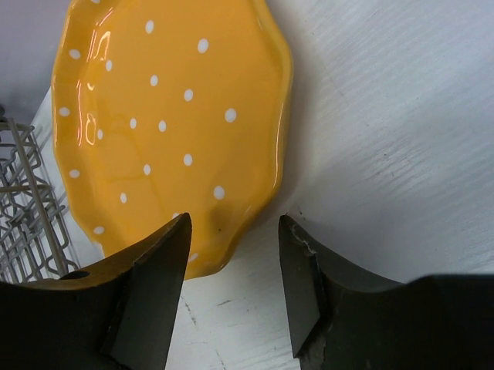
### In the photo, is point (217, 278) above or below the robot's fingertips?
below

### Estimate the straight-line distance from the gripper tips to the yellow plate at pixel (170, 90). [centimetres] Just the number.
8.7

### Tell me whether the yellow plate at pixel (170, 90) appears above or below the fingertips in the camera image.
above

